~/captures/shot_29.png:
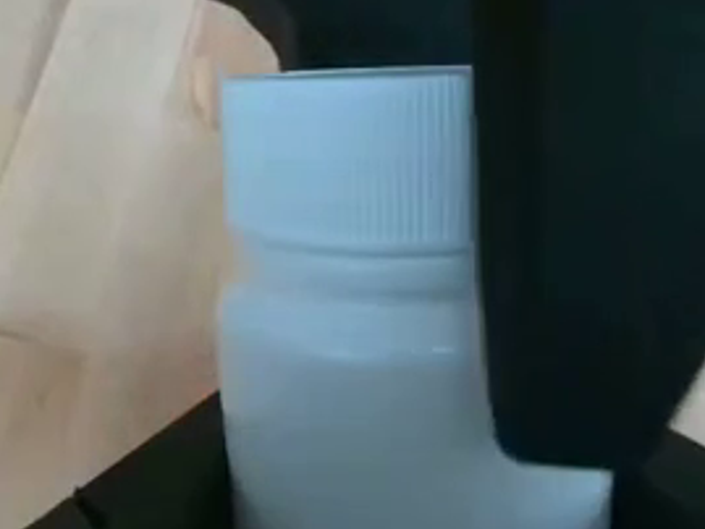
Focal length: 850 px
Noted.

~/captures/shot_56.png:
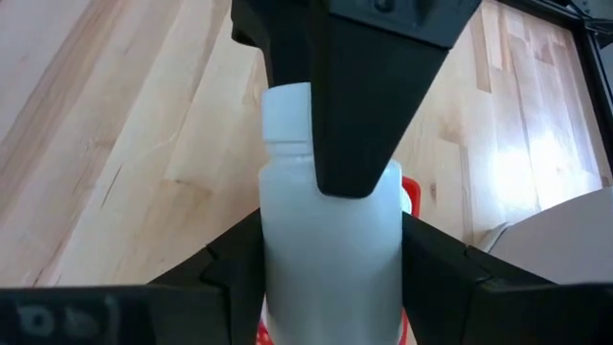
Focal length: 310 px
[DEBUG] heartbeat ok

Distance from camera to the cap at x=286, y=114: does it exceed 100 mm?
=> No
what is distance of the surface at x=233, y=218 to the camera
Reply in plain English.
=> The depth is 264 mm.
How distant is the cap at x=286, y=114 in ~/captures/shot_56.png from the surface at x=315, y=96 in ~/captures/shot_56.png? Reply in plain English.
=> It comes to 12 mm.
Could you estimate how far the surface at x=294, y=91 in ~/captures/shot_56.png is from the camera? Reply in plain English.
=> Roughly 74 mm from the viewpoint.
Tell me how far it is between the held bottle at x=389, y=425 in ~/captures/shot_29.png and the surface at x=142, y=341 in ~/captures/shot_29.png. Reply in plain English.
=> ~208 mm
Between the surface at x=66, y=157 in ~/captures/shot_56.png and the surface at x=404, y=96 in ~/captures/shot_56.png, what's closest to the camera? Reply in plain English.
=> The surface at x=404, y=96 in ~/captures/shot_56.png is nearer the lens.
